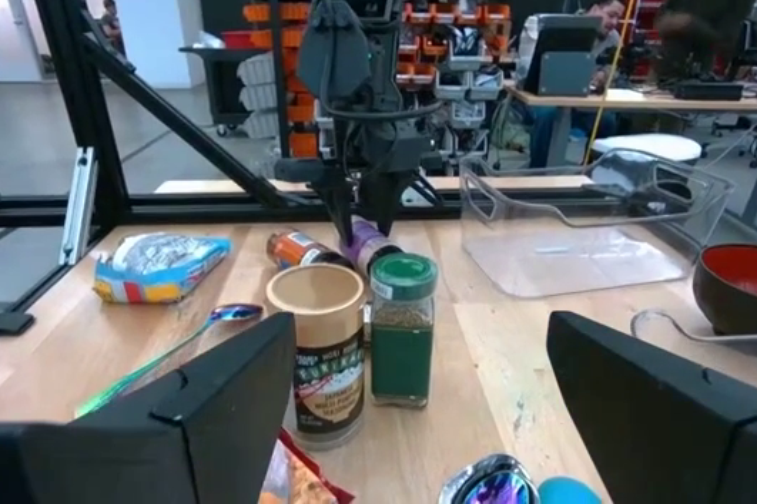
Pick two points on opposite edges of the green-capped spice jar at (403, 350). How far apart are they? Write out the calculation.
Physical size: about 11.3 cm
Edge pixels: (403, 251), (403, 406)
Apparent size = 406 - 251 = 155 px
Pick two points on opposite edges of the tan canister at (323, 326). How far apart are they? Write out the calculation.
Physical size: about 11.6 cm
Edge pixels: (308, 263), (349, 434)
Apparent size = sqrt((349 - 308)^2 + (434 - 263)^2) = 176 px
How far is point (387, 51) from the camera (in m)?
0.423
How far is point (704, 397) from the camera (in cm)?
6.4
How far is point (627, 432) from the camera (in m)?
0.077
